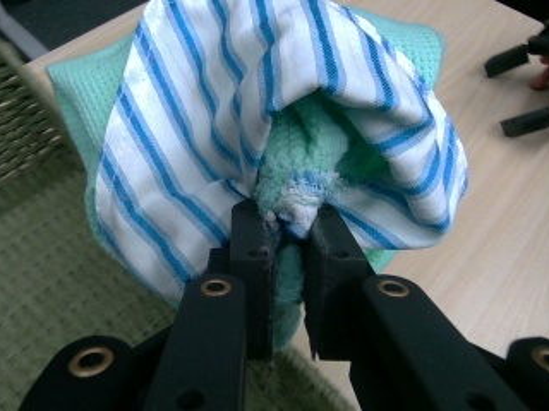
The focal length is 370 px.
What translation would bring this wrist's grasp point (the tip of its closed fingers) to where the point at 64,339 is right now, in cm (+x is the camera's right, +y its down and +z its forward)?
(-15.2, 8.9, 14.2)

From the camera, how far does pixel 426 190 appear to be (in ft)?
0.291

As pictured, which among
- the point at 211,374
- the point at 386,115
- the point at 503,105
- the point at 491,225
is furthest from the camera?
the point at 503,105

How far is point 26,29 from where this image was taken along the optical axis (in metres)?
1.383

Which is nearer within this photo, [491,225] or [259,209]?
[259,209]

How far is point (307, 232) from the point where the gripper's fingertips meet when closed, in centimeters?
2.1

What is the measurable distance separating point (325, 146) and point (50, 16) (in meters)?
1.785

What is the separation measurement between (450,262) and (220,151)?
0.922 ft

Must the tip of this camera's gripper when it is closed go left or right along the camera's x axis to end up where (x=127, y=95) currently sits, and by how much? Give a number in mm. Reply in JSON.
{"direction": "left", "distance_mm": 40}

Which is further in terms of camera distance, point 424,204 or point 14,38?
point 14,38

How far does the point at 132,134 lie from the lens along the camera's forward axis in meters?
0.095

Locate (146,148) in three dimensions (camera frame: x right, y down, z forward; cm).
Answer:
(-3.4, -1.5, 9.7)

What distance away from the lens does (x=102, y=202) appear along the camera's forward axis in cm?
9.3

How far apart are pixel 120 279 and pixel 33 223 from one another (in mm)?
93

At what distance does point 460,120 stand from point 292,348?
34.1cm

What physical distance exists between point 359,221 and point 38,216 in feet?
0.966

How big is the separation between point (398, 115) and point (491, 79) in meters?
0.443

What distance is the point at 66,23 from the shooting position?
1420 millimetres

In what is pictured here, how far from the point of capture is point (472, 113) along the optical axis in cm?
41.2

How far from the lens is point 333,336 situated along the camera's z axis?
0.081 m

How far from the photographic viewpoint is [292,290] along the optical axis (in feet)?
0.317

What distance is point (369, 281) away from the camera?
7.4cm

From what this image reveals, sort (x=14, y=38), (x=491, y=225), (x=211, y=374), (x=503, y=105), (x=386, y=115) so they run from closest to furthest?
(x=211, y=374) < (x=386, y=115) < (x=491, y=225) < (x=503, y=105) < (x=14, y=38)

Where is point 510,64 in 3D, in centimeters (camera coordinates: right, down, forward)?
(25.8, -15.5, 42.4)

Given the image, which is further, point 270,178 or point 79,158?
point 79,158

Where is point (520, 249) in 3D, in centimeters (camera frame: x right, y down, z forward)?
(21.2, 3.8, 33.6)

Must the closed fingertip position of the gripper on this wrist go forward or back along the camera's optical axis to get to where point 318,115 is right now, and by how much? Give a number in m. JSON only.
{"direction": "back", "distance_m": 0.022}
